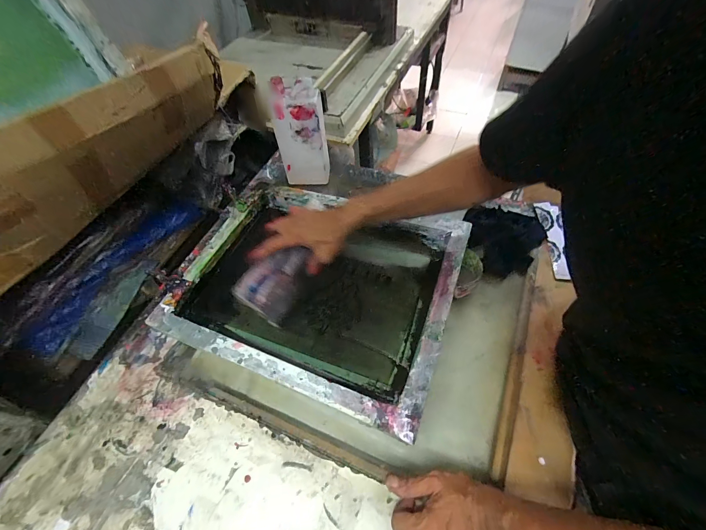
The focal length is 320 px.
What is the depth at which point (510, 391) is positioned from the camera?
18.73 inches

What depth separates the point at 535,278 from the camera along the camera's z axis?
1.841 ft

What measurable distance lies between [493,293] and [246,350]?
421 mm

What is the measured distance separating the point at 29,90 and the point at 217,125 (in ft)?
1.097

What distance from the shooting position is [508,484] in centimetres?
40.8

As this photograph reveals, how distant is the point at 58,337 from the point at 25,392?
11.1cm

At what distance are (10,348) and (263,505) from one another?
0.610 meters

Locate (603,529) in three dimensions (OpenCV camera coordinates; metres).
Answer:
(0.214, 0.226, 0.270)

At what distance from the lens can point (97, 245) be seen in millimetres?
729

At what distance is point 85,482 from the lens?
42.8 centimetres

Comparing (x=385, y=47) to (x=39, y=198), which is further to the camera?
(x=385, y=47)

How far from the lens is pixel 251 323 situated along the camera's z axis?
1.736ft

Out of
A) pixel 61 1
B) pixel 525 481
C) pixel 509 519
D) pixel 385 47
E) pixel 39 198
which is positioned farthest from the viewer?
pixel 385 47

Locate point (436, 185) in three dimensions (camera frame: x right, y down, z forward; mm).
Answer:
(119, -113, 452)

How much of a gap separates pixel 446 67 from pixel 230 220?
2.398 metres

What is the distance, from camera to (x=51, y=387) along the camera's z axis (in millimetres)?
651

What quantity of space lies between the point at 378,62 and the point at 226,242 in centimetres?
82.0

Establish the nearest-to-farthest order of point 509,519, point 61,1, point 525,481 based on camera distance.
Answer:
point 509,519 < point 525,481 < point 61,1

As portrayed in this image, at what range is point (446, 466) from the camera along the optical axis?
44.7cm

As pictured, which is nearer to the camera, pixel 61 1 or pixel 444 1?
pixel 61 1

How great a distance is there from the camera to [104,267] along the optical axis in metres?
0.744

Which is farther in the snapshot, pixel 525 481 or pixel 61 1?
pixel 61 1

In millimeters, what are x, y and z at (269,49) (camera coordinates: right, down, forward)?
(-294, -754, 1110)
